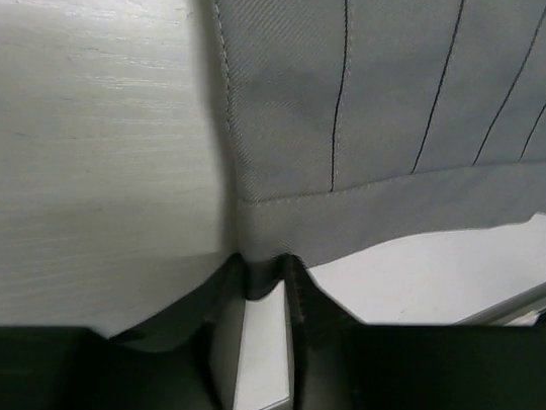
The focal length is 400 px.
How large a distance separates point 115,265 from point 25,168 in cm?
4.0

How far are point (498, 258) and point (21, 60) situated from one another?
0.984ft

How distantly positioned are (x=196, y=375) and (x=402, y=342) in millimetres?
39

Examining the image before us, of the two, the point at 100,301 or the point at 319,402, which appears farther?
the point at 100,301

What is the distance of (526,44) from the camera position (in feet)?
0.528

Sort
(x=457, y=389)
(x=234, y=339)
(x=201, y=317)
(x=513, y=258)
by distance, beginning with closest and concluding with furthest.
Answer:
(x=457, y=389) → (x=201, y=317) → (x=234, y=339) → (x=513, y=258)

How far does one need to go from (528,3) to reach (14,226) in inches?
7.46

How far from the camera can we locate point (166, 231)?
0.422 feet

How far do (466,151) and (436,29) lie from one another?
0.065 metres

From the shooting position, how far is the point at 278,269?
15.5cm

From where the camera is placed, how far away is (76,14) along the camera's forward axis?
0.090 m

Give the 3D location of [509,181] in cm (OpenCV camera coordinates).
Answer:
(12.9, -1.3, 21.4)

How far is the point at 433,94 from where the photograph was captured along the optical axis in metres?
0.150

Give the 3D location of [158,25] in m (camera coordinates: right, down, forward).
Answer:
(-0.028, -0.044, 0.099)

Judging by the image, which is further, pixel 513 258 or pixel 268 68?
pixel 513 258

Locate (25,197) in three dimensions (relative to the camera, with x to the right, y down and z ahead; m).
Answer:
(-0.064, -0.002, 0.102)

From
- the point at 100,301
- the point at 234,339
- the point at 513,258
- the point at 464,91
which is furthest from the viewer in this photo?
the point at 513,258

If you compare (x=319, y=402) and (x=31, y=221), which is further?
(x=31, y=221)

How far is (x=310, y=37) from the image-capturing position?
11.5cm

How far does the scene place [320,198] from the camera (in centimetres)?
14.7

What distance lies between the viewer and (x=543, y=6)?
0.155m

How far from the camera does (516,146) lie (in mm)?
197

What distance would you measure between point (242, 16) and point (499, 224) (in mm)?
211
